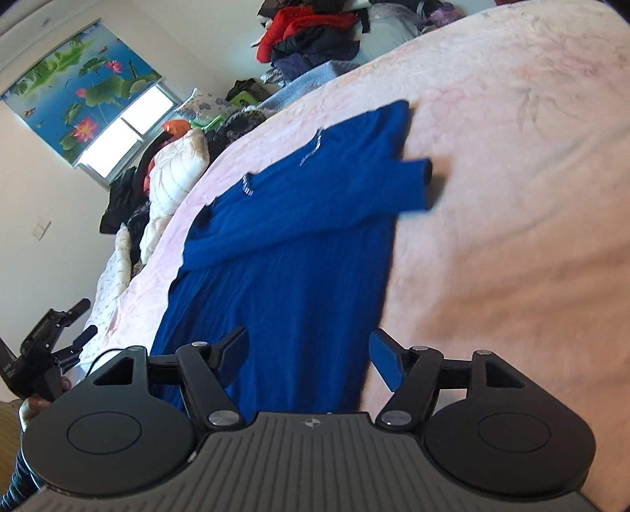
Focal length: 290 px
Not the pixel distance, the real one: how far is the pink bed cover @ [512, 196] from the blue sweater @ [284, 244]? (in cm) Tell me briefly.
Answer: It's about 23.8 cm.
quick q: the blue sweater @ [284, 244] under 70 cm from the cam? (Y/N)
Answer: Y
Could you estimate how far the spot at [484, 54] is from the camera? (in cm) Tell me briefly.
Answer: Estimated at 29.1 cm.
Say how far the spot at [291, 55] is from the spot at [522, 416]. (in cm) Tell me briefly.
Answer: approx 189.8 cm
